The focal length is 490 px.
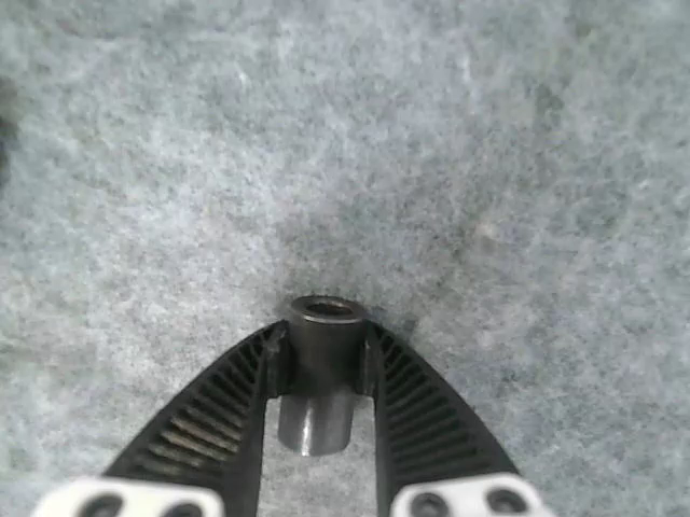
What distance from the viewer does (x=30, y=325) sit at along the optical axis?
12.3 centimetres

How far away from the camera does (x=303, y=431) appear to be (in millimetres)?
116

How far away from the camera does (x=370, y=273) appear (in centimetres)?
12.0

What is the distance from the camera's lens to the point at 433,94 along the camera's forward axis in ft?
0.358

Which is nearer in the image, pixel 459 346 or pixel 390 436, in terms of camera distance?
pixel 390 436

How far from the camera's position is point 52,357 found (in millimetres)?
126

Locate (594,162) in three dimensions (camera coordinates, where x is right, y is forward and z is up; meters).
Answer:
(0.058, 0.113, 0.021)

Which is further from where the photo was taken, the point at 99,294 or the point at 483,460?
the point at 99,294

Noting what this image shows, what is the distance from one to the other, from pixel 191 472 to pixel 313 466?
0.061 m

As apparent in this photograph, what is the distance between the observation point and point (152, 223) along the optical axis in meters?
0.117

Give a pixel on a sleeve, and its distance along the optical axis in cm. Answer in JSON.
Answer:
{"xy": [321, 375], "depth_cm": 11.2}

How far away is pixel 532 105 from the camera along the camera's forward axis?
0.110 meters

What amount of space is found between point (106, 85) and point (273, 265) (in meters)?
0.055

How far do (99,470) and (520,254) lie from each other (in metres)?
0.125

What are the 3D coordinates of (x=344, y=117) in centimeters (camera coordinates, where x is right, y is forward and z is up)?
(0.1, 11.0, 3.1)

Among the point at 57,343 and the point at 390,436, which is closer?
the point at 390,436

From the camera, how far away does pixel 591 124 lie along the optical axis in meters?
0.111
